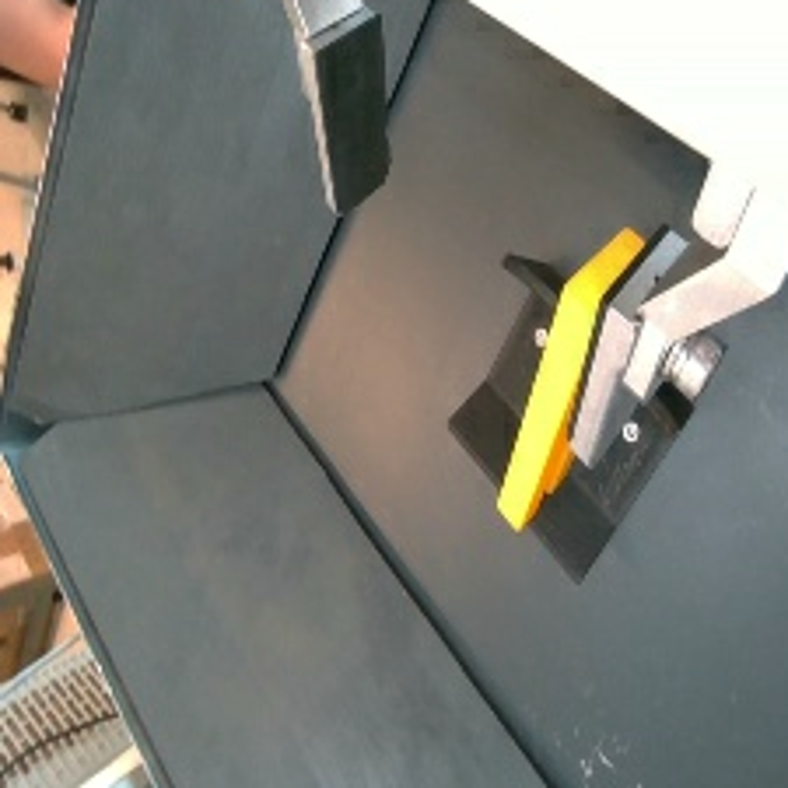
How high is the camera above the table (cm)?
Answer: 37 cm
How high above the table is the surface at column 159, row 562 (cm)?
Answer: 10 cm
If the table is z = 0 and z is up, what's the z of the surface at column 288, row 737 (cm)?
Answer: 9 cm
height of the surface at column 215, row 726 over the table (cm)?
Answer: 12 cm
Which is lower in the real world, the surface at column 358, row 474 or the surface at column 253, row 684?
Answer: the surface at column 358, row 474
